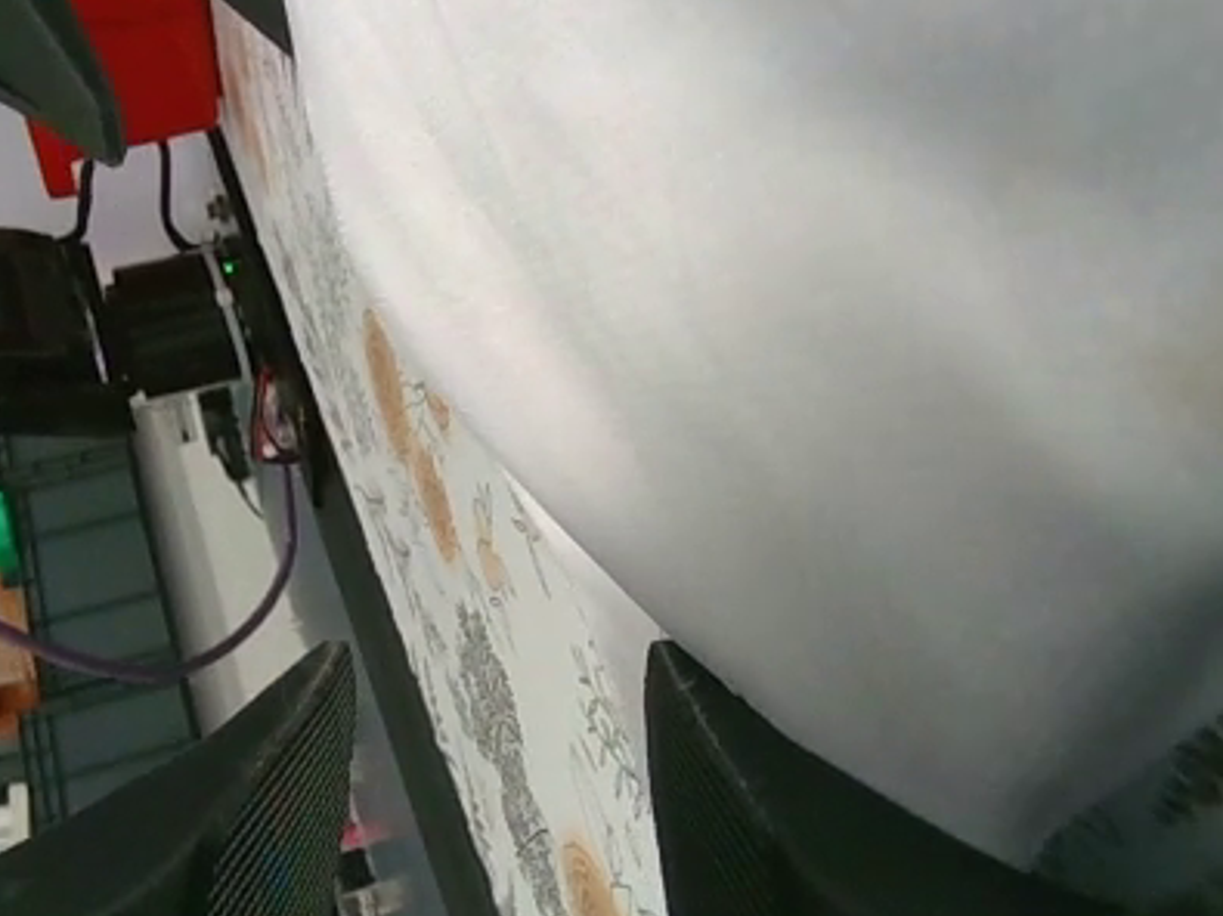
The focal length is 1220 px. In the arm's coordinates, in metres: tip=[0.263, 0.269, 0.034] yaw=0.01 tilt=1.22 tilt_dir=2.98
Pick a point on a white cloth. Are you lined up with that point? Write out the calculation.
White cloth: at (927, 184)
Where the gripper would land if lowered straight down: (673, 613)
Error right in the image ≈ 0.031 m
Error up in the image ≈ 0.074 m
Image right, in the arm's axes = (cos(yaw), sin(yaw)) = (cos(0.01), sin(0.01)) = (1.000, 0.010)
Image up, in the arm's axes = (-sin(yaw), cos(yaw)) = (-0.010, 1.000)
Move = error right × image right + error up × image up = 0.031 × (1.000, 0.010) + 0.074 × (-0.010, 1.000) = (0.030, 0.074) m
Target = tip + move = (0.263, 0.269) + (0.030, 0.074) = (0.293, 0.343) m
Length of the move = √(0.030² + 0.074²) = 0.080 m
Lined up (within 0.02 m)? 0.080 ≥ 0.02, so no
